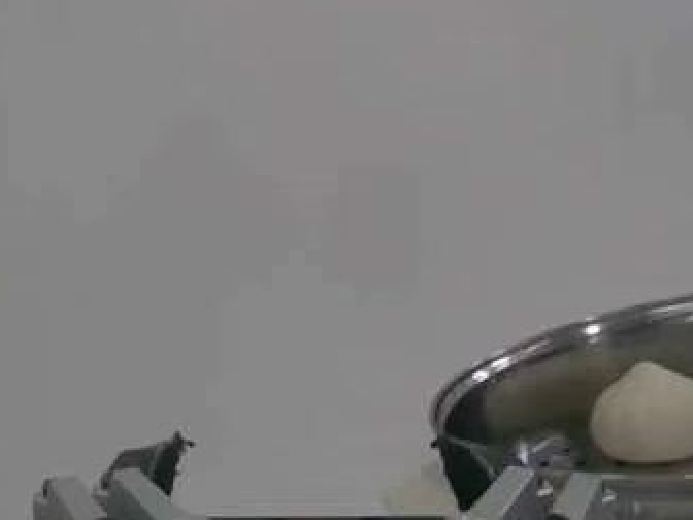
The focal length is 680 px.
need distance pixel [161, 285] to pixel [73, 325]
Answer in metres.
It comes to 0.088 metres.

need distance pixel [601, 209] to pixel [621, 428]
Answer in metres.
It comes to 0.291 metres.

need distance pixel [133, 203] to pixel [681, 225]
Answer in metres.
It comes to 0.518 metres.

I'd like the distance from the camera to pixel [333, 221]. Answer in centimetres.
Roughly 62.2 centimetres.

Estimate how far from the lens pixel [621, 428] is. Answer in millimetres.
Approximately 428 millimetres.

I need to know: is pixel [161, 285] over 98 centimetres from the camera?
no

